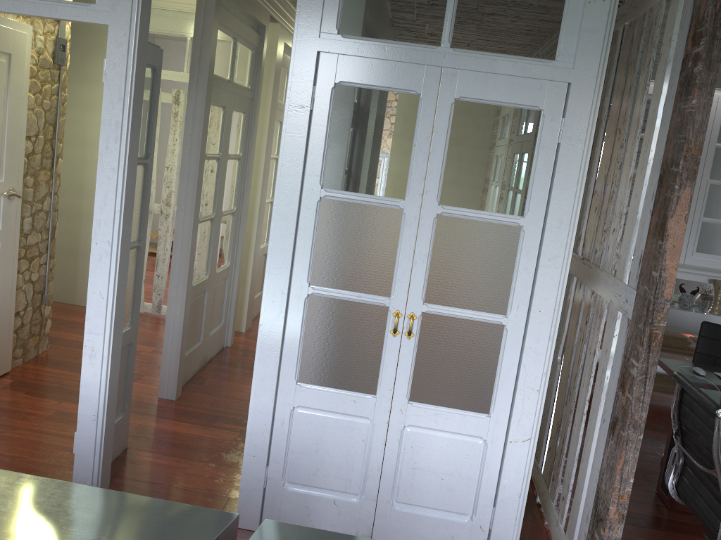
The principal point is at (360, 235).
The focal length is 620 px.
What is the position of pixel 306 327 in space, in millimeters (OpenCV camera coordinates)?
(-239, 409, 2767)

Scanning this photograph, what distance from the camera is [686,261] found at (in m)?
5.41

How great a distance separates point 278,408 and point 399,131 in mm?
1341

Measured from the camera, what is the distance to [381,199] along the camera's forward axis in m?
2.66

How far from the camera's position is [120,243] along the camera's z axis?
111 inches

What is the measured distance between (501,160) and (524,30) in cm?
53

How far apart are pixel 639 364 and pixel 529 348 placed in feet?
1.48

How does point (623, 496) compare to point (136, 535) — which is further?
point (623, 496)

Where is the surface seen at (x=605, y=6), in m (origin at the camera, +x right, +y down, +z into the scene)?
(0.97, -0.90, 2.46)

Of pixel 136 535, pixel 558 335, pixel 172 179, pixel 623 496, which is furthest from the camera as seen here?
pixel 172 179

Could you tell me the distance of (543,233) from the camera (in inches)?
103

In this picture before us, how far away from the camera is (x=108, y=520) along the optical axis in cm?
179

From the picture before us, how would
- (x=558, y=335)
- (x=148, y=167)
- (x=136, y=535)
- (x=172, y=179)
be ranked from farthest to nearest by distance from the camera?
(x=172, y=179)
(x=558, y=335)
(x=148, y=167)
(x=136, y=535)

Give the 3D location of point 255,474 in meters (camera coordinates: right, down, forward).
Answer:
(-0.48, 1.10, 2.85)

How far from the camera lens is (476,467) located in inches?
109

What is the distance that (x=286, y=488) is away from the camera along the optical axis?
9.37 feet

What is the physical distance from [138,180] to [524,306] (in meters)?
1.97

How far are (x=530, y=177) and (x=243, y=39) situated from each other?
279 cm

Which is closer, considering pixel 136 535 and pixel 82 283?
pixel 136 535

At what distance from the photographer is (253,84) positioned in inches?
196

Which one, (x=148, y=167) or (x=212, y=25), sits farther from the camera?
(x=212, y=25)

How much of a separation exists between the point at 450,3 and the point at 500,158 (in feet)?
2.17

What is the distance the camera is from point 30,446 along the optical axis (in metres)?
3.34
